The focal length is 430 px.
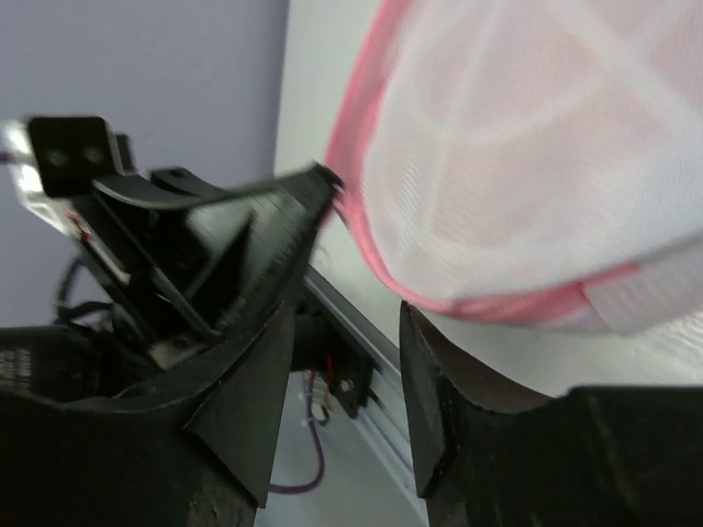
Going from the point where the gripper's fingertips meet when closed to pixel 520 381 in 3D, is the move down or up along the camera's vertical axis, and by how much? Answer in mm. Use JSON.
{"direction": "down", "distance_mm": 49}

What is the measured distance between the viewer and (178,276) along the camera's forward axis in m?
0.19

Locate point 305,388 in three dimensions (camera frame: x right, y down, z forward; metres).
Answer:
(-0.059, 0.151, 0.535)

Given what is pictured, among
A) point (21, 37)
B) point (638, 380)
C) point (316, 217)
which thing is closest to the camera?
point (316, 217)

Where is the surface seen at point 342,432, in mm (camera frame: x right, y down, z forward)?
(-13, 177, 460)

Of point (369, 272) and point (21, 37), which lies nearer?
point (369, 272)

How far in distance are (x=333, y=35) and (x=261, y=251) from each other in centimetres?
37.6

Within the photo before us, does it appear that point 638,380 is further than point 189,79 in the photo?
No

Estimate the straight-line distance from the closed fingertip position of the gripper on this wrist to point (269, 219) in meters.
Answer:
0.05

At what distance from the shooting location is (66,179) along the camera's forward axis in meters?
0.22

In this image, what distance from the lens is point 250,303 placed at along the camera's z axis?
0.586 feet

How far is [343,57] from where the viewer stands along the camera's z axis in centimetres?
44.5

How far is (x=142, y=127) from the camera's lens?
23.38 inches

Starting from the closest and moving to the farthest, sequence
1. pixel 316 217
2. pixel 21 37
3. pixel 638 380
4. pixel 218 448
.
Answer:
1. pixel 218 448
2. pixel 316 217
3. pixel 638 380
4. pixel 21 37

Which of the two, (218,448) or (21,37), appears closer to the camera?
(218,448)

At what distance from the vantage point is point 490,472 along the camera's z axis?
0.182ft

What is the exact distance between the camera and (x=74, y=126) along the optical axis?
0.23 meters

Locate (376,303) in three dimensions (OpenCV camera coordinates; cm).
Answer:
(2.0, 3.5, 39.7)

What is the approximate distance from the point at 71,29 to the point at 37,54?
0.167 feet

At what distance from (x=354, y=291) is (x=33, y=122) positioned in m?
0.29

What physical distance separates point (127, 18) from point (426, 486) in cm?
66.0

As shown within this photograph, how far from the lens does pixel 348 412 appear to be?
42.7cm

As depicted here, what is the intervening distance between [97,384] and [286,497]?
402 millimetres

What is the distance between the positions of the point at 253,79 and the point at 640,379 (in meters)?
0.62

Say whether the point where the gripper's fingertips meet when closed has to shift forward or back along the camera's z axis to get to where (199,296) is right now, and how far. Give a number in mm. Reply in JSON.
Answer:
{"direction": "forward", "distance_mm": 37}

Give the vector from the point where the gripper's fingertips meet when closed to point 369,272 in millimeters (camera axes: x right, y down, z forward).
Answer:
(20, -12, 258)

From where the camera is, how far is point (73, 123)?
0.23 metres
